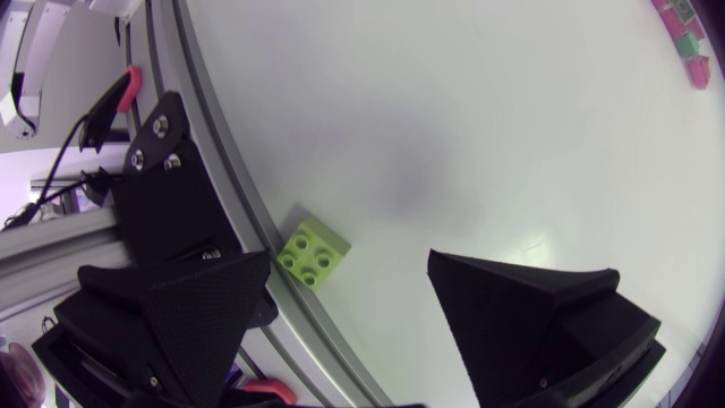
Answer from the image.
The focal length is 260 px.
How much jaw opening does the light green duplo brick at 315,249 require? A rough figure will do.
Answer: 3 cm
